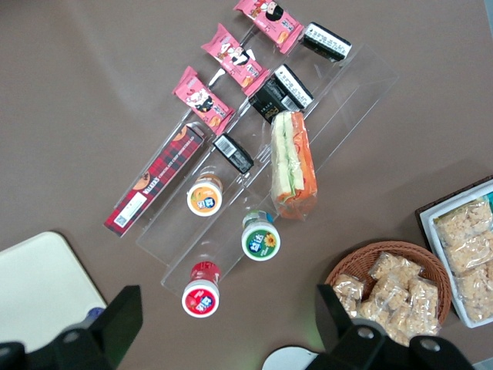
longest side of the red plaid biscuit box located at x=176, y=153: 23.6 centimeters
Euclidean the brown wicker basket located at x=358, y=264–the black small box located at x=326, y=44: 45.1 centimeters
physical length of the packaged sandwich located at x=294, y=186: 15.9 centimeters
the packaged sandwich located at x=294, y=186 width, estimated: 5.5 centimeters
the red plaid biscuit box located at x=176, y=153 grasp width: 4.2 centimeters
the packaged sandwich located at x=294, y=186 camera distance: 38.2 centimeters
